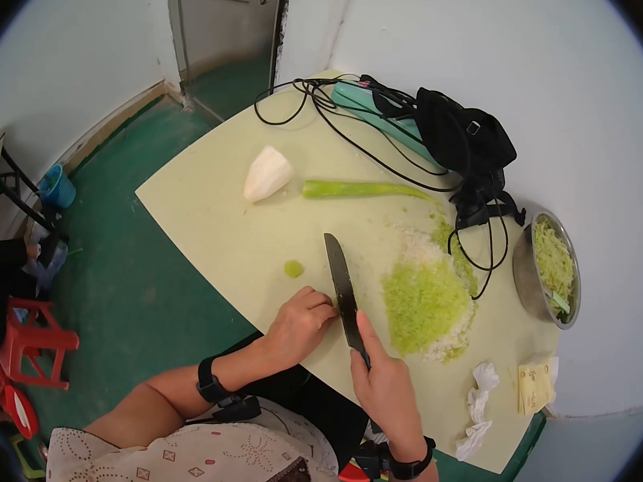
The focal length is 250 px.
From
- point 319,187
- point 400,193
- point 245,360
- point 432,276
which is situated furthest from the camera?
point 400,193

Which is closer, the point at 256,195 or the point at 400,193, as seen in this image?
the point at 256,195

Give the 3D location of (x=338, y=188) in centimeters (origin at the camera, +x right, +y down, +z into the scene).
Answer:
(2.8, -8.7, 40.1)

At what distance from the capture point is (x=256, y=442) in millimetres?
203

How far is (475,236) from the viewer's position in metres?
0.456

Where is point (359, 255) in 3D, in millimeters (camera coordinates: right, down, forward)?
(60, 22, 389)

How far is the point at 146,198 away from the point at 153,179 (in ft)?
0.129

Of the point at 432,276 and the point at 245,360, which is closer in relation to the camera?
the point at 245,360

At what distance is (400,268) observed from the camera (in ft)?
1.249

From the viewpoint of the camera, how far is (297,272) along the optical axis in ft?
1.156

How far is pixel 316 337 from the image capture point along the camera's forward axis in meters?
0.284

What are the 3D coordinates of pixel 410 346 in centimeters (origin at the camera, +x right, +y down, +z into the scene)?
(13.6, 16.1, 33.5)

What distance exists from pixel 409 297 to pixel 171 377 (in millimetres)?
369

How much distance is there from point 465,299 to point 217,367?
0.370 m

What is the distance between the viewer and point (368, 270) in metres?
0.379

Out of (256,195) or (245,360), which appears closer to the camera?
(245,360)

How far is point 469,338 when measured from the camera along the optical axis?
0.366m

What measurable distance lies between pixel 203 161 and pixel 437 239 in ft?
1.437

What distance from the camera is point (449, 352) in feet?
1.124

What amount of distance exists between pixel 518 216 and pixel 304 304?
24.42 inches

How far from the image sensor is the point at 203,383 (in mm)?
252

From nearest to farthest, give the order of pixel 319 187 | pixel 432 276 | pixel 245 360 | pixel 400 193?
pixel 245 360 < pixel 432 276 < pixel 319 187 < pixel 400 193

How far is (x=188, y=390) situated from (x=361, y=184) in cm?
41.7
